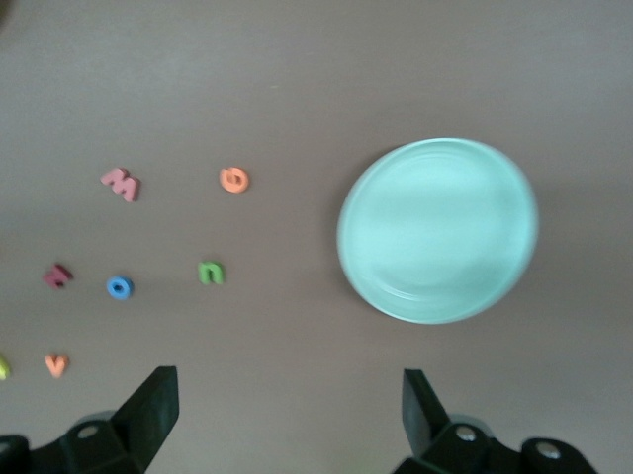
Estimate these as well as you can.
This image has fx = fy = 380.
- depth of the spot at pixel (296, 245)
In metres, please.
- ~0.418 m
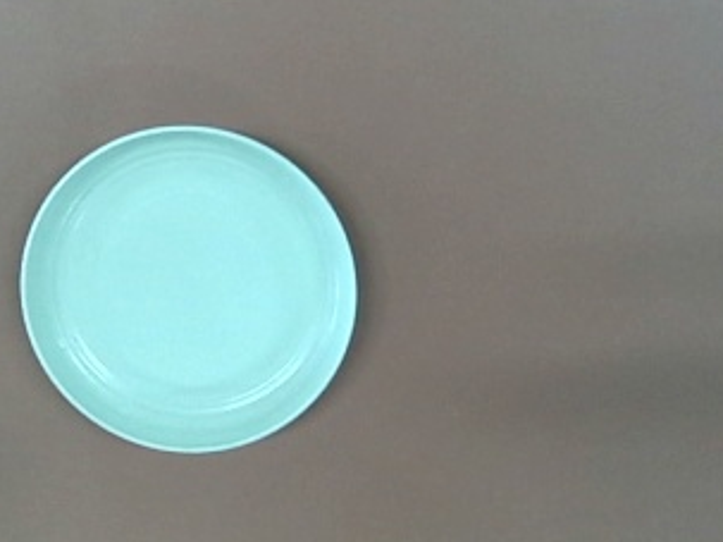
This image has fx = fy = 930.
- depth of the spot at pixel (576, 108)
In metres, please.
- ~0.549 m
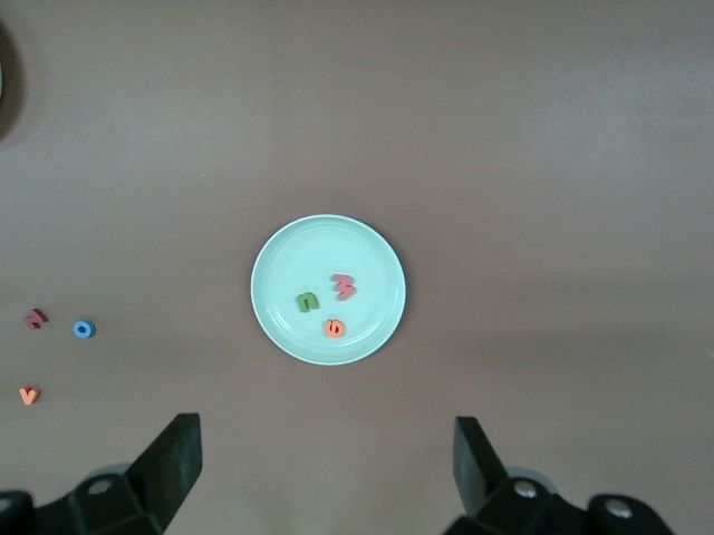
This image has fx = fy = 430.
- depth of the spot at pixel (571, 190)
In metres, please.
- ~0.535 m
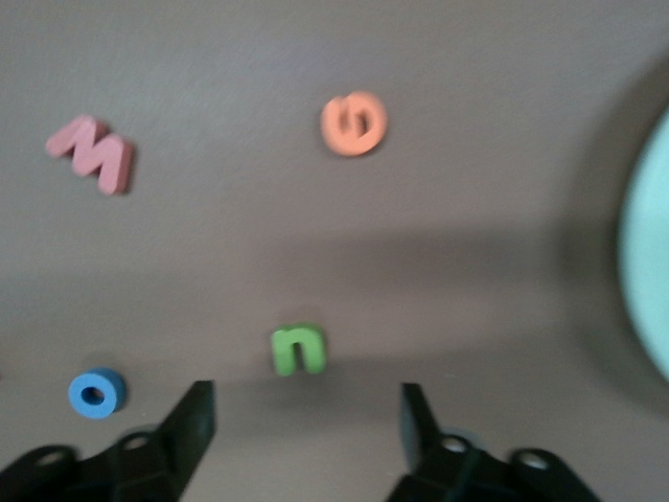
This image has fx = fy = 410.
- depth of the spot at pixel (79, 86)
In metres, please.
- ~0.183 m
